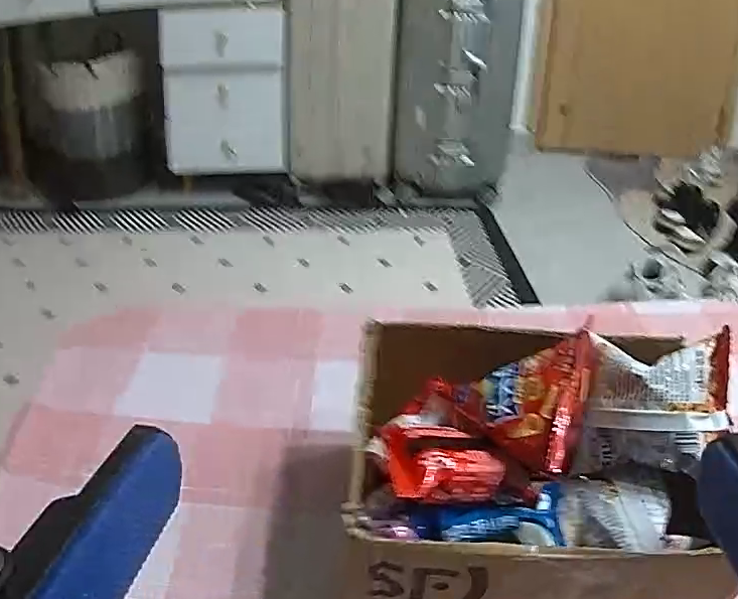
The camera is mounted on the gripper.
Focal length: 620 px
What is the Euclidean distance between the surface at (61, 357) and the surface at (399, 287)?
1.01 metres
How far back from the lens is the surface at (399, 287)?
1.42 metres
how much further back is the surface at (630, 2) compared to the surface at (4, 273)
0.61 metres
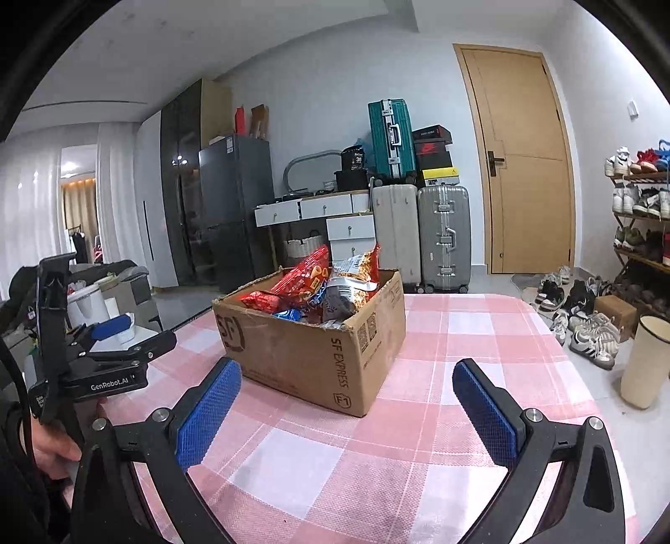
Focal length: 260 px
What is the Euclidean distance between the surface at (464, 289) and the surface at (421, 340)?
1.49 metres
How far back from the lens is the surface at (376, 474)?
0.16 metres
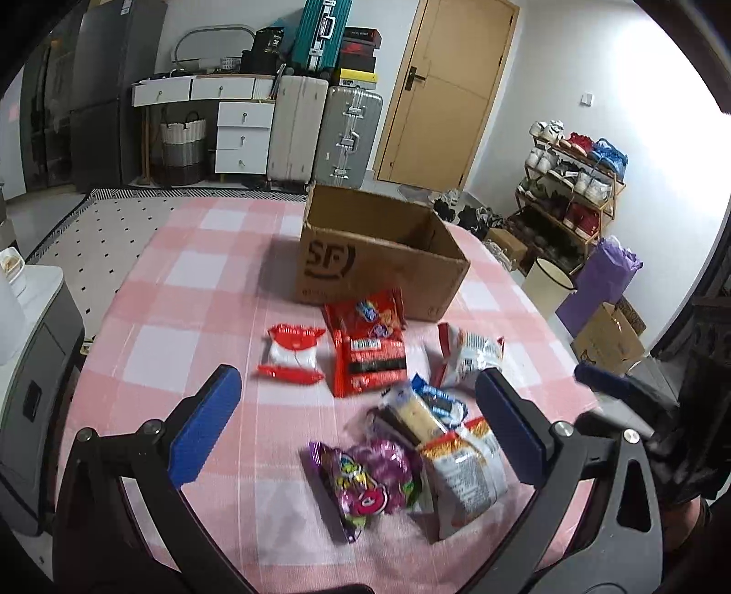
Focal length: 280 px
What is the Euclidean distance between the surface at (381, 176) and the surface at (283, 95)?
1.24 metres
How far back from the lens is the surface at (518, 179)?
1.96 metres
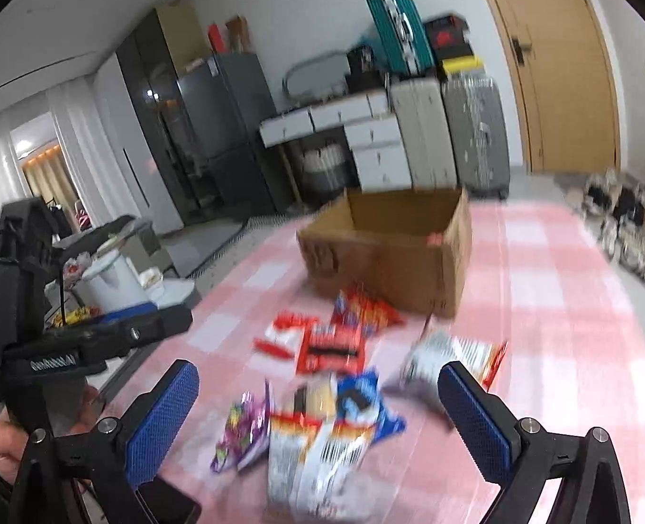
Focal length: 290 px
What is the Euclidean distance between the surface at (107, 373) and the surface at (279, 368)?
0.57 metres
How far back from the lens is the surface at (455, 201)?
0.37 metres
